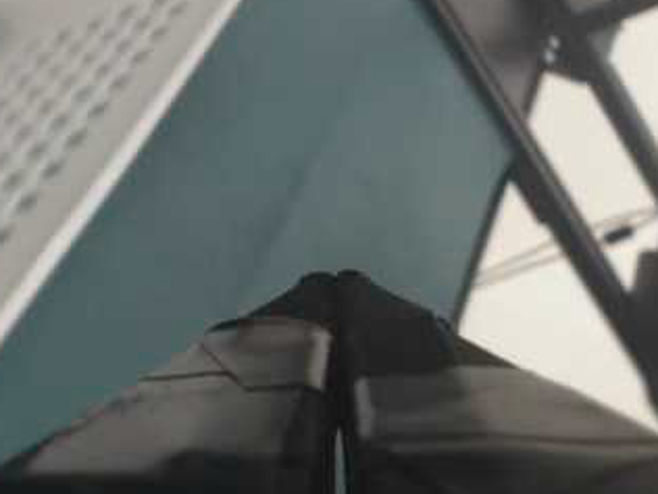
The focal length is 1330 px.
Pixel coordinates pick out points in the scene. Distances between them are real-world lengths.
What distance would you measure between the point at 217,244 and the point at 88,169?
0.632ft

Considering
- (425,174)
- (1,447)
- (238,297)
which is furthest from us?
(425,174)

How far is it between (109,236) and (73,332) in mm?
42

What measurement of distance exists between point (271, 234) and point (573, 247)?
0.26 metres

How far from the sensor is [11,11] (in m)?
0.52

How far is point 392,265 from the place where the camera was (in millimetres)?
651

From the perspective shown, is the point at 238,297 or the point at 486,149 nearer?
the point at 238,297

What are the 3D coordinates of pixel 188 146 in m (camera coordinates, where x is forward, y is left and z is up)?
(0.552, 0.058, 0.041)

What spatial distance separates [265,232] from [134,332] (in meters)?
0.10

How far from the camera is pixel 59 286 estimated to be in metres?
0.49

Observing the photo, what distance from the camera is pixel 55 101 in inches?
16.99

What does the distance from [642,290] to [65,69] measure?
1.575 feet

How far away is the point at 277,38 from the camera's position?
61.0 cm

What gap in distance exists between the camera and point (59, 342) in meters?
0.48

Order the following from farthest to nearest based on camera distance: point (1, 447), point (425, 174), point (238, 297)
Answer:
1. point (425, 174)
2. point (238, 297)
3. point (1, 447)

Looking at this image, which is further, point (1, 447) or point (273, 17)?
point (273, 17)

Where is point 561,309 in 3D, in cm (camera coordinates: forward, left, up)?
(147.7, -25.9, -7.0)

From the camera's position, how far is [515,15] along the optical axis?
78.0cm

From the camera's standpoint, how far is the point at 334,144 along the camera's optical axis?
2.089 ft

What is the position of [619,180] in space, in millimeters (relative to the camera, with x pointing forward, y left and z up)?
(1237, -271, 62)

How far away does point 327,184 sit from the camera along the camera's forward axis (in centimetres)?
62.7

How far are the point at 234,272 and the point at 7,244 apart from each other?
212mm
